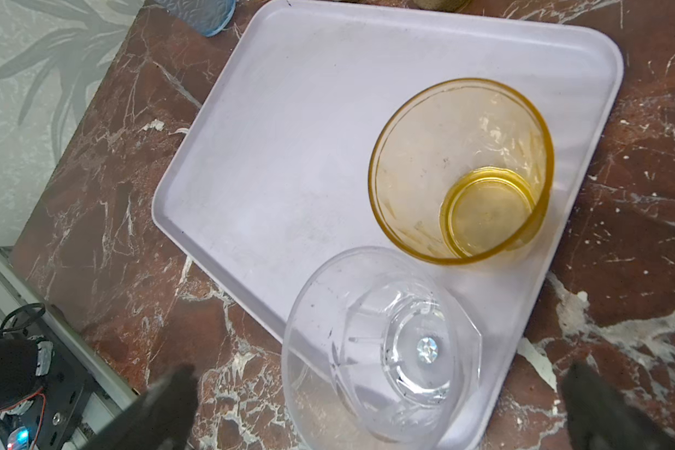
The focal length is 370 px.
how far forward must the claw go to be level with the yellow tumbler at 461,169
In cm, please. 15.8 cm from the fingertips.
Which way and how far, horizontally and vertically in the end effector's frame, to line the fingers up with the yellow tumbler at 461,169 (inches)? The gripper should go 2.2 in right and 0.8 in down.
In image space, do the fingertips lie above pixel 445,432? Yes.
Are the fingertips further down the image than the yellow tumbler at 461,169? Yes.
